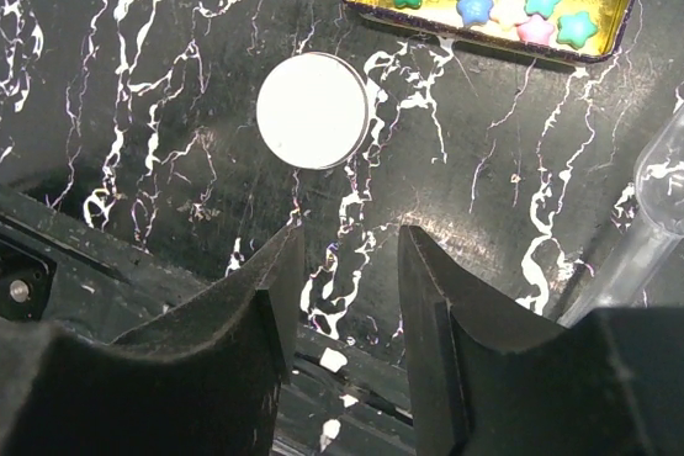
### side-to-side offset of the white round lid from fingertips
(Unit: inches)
left 1.1

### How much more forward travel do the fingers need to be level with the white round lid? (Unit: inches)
7.7

